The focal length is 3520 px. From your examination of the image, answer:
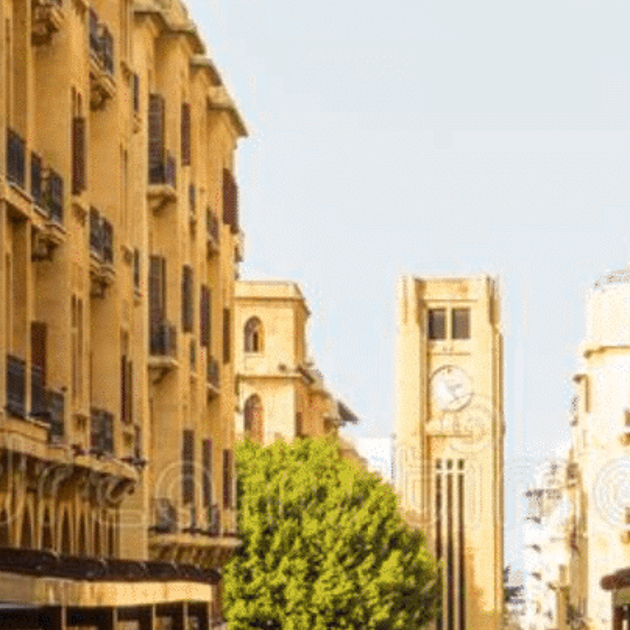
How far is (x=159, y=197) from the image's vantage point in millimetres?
79444

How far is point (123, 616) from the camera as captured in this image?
29579 mm

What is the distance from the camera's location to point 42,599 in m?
22.5

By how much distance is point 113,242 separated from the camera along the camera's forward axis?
219ft

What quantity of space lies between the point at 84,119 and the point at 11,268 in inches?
340

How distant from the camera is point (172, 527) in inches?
3051

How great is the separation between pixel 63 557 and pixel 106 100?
4377 centimetres

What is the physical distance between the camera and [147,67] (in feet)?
259

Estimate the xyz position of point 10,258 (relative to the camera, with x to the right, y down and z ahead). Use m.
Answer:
(-4.59, -0.86, 53.11)

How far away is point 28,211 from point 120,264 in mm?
14390

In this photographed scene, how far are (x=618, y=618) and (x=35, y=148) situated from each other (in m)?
23.8

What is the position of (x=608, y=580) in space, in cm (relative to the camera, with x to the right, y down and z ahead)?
(288, 260, 3444)

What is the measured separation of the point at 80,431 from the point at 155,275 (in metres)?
17.7

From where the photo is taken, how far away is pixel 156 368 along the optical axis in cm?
7987

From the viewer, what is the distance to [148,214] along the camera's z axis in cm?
7905

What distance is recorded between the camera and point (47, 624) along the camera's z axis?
2390 centimetres

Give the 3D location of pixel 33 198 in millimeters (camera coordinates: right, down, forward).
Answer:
(-4338, -1789, 54395)
